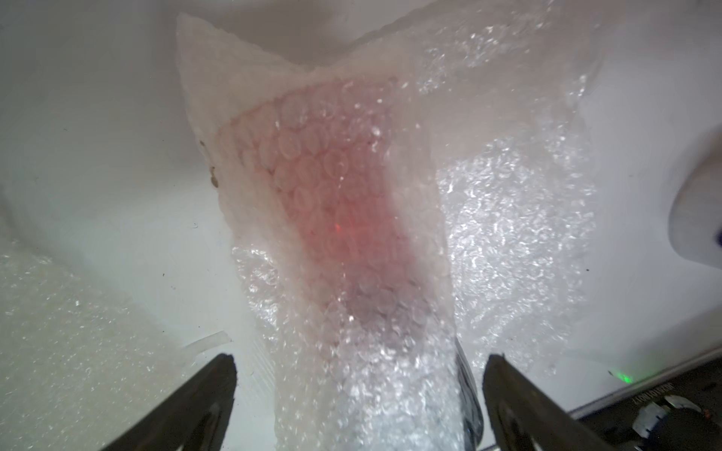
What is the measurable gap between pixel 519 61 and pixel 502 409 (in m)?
0.21

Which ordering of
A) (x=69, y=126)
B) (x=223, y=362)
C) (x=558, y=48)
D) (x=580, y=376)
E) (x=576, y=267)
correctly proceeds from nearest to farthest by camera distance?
1. (x=223, y=362)
2. (x=69, y=126)
3. (x=558, y=48)
4. (x=576, y=267)
5. (x=580, y=376)

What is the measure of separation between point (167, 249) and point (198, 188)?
51 millimetres

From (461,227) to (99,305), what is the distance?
0.29 meters

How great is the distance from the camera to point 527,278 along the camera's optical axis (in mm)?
230

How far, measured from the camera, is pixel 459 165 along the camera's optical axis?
20.0 centimetres

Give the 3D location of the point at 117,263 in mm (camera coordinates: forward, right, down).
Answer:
(188, -181, 28)

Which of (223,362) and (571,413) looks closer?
(223,362)

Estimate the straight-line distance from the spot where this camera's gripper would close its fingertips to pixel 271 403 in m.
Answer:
0.19

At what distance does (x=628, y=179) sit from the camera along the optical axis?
0.22m

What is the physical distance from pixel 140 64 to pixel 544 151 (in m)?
0.30

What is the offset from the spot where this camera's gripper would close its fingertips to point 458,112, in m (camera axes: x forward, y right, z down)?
(0.095, 0.074, -0.129)

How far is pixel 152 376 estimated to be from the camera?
0.694 feet

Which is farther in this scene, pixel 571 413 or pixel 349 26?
pixel 571 413

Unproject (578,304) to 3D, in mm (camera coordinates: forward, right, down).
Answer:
(242, 211, 73)

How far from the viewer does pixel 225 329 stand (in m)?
0.21

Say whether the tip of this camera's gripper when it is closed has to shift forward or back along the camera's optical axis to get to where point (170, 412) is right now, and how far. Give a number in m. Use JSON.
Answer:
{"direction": "back", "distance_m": 0.029}

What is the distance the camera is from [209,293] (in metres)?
0.20

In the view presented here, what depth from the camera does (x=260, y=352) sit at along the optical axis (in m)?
0.22

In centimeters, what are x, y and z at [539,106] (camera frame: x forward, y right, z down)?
(19.6, 14.0, -8.5)

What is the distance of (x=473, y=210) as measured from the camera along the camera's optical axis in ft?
0.69

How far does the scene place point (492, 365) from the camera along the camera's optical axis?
0.09 metres

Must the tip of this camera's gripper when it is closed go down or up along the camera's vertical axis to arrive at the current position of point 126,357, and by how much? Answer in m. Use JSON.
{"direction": "down", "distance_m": 0.051}

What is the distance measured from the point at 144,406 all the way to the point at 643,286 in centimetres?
47.0

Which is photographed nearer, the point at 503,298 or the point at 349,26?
the point at 349,26

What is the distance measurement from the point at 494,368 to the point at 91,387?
30.4 centimetres

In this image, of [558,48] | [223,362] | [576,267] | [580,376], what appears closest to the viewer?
[223,362]
